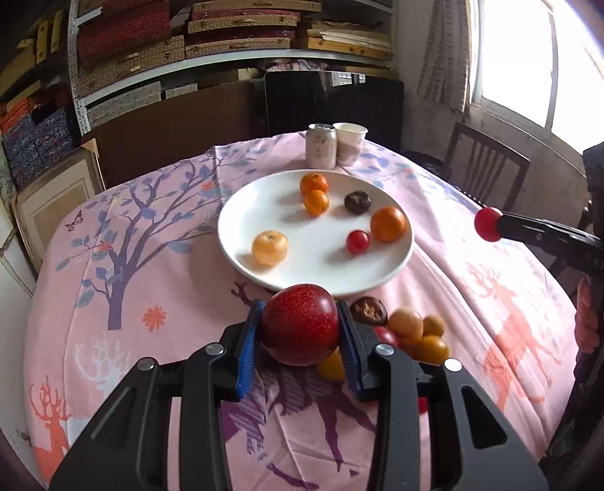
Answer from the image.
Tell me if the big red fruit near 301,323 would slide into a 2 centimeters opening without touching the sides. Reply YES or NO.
NO

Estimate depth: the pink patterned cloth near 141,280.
25.3 centimeters

